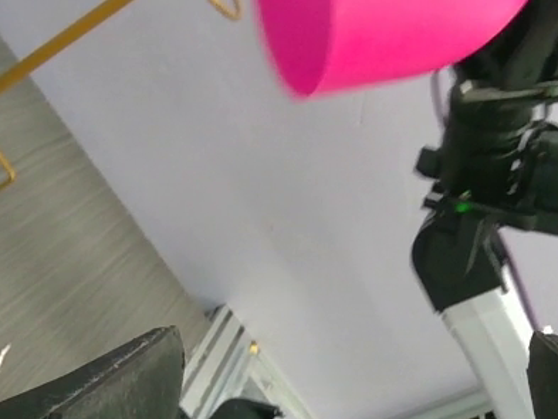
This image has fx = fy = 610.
Operator: What depth does the camera see the point at (41, 253) at? Tell me briefly.
Robot: Looks like 66.3 centimeters.
Operator: What depth does the camera see the point at (535, 350) at? Tell me briefly.
Robot: Looks like 13.2 centimeters.
Operator: What depth does the camera see the point at (132, 213) at? Tell me briefly.
Robot: Looks like 82.0 centimeters.
Operator: What depth does the camera see the point at (60, 327) at? Tell me briefly.
Robot: Looks like 63.3 centimeters.
Operator: What depth does the camera see the point at (489, 227) at? Tell me briefly.
Robot: Looks like 43.7 centimeters.
